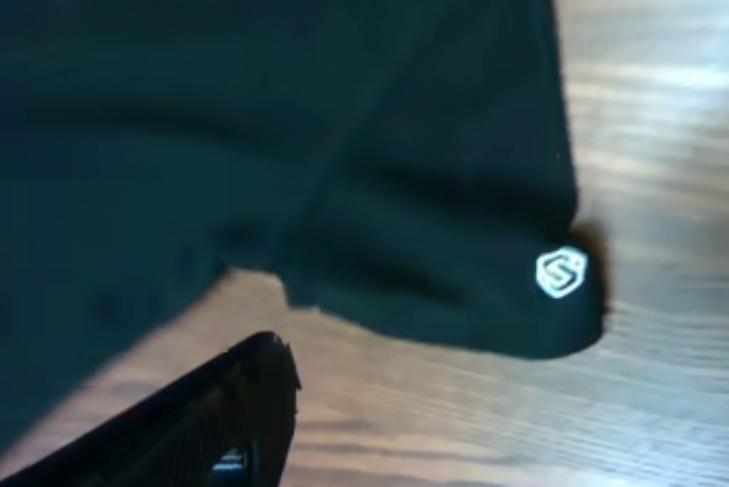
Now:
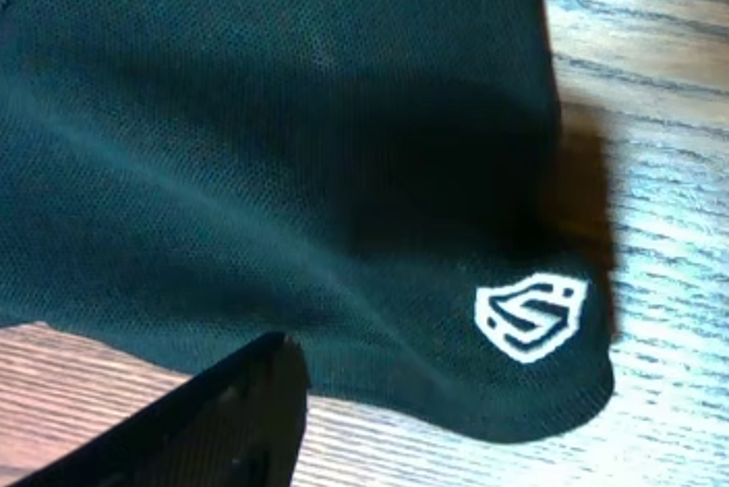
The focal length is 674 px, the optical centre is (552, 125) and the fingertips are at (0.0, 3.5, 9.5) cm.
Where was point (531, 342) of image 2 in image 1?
[560, 287]
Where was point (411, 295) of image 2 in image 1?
[501, 259]
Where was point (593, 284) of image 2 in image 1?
[589, 262]
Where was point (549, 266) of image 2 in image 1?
[568, 247]
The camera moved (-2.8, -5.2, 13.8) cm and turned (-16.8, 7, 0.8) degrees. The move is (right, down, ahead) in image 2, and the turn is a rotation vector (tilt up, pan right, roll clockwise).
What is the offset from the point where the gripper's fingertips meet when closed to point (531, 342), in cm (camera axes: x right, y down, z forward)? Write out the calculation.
In image 1: (560, 287)
Lens distortion: small
Without the rotation = (560, 287) rotated by (16.8, -7, -0.8) degrees = (478, 87)
Disparity in y = 87 - 342 = -255 px
Pixels from centre = 87 - 125 = -38 px
Depth = (focal length * move down - pixels from centre * move ahead) / disparity = (674 * (-5.2) - (-38) * 13.8) / (-255) = (-3504.8 - (-524.4)) / (-255) = -2980.4 / (-255) = 11.7 cm
Right of the camera = (x - centre x) * depth / focal length = (531 - 552) * 11.7 / 674 = -0.4 cm
Down from the camera = (y - centre y) * depth / focal length = (342 - 125) * 11.7 / 674 = 3.8 cm
Offset = (right, down, depth) - fingertips = (-0.4, 3.8, 11.7) - (0.0, 3.5, 9.5) = (-0.4, 0.3, 2.2) cm
Is that point where the fingertips would close? no
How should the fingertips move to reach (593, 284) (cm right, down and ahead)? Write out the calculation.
In image 1: (589, 262)
Lens distortion: small
Without the rotation = (589, 262) rotated by (16.8, -7, -0.8) degrees = (507, 62)
Disparity in y = 62 - 284 = -222 px
Pixels from centre = 62 - 125 = -63 px
Depth = (focal length * move down - pixels from centre * move ahead) / disparity = (674 * (-5.2) - (-63) * 13.8) / (-222) = (-3504.8 - (-869.4)) / (-222) = -2635.4 / (-222) = 11.9 cm
Right of the camera = (x - centre x) * depth / focal length = (593 - 552) * 11.9 / 674 = 0.7 cm
Down from the camera = (y - centre y) * depth / focal length = (284 - 125) * 11.9 / 674 = 2.8 cm
Offset = (right, down, depth) - fingertips = (0.7, 2.8, 11.9) - (0.0, 3.5, 9.5) = (0.7, -0.7, 2.4) cm
Is that point where the fingertips would close? no
